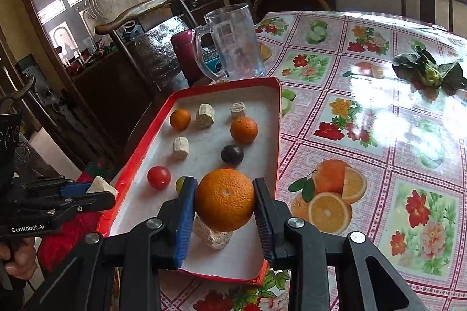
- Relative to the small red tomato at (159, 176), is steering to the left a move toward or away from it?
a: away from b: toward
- b: toward
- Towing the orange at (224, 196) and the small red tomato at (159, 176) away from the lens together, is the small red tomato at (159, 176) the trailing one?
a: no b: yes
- a: no
